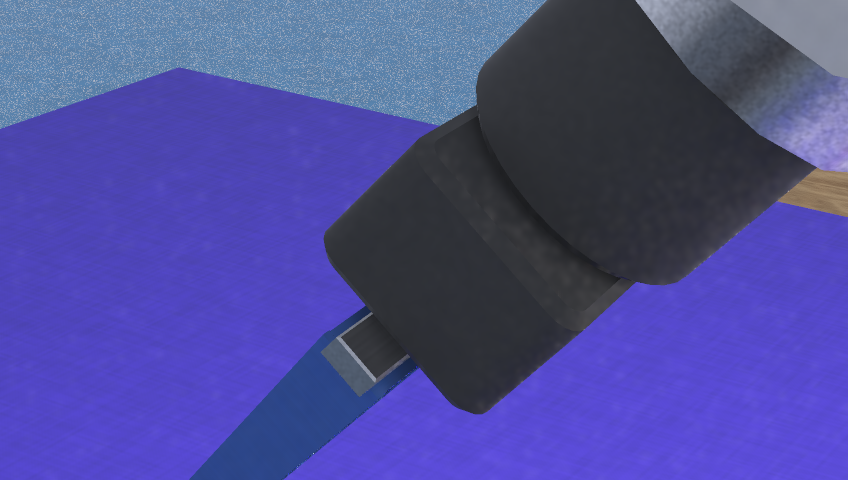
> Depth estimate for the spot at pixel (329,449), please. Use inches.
The distance between the lens and the spot at pixel (329,449) is 41.3 inches.
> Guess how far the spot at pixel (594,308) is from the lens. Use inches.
The image puts the spot at pixel (594,308) at a depth of 14.4 inches.
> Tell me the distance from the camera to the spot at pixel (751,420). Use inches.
The distance between the lens and the spot at pixel (751,420) is 43.2 inches.
